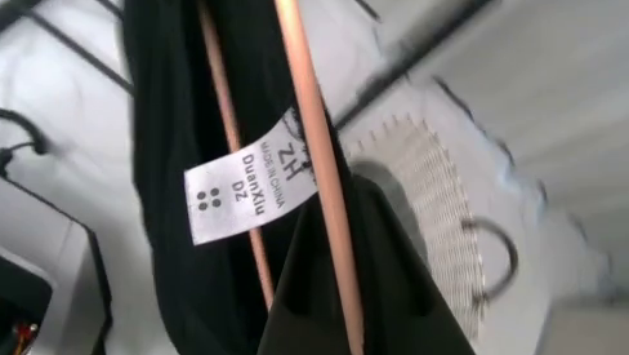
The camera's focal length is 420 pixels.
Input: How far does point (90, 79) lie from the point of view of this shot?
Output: approximately 100.6 centimeters
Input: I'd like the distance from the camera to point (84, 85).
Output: approximately 99.8 centimeters
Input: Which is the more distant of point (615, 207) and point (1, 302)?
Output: point (615, 207)
